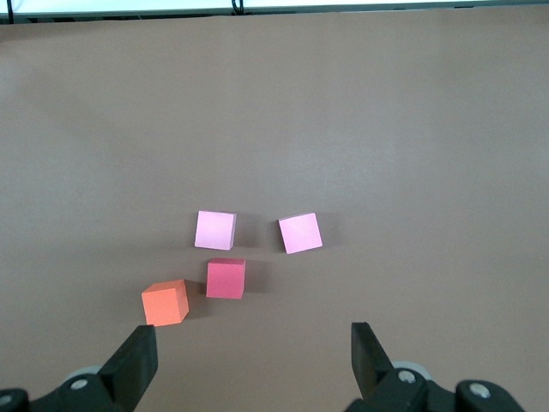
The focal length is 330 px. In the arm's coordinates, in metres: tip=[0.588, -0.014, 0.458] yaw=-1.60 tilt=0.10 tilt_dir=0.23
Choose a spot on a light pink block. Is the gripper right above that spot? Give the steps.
Light pink block: at (300, 229)
Going straight down, the gripper lands at: (275, 235)
Error right in the picture ≈ 0.045 m
Error up in the picture ≈ 0.015 m
Picture right, in the arm's axes = (cos(yaw), sin(yaw)) = (cos(-1.60), sin(-1.60)) = (-0.029, -1.000)
Picture up, in the arm's axes = (-sin(yaw), cos(yaw)) = (1.000, -0.029)
Move = error right × picture right + error up × picture up = 0.045 × (-0.029, -1.000) + 0.015 × (1.000, -0.029) = (0.014, -0.045) m
New position = tip + move = (0.588, -0.014) + (0.014, -0.045) = (0.602, -0.059) m
Length of the move = √(0.014² + (-0.045)²) = 0.047 m
Lined up (within 0.02 m)? 0.047 ≥ 0.02, so no
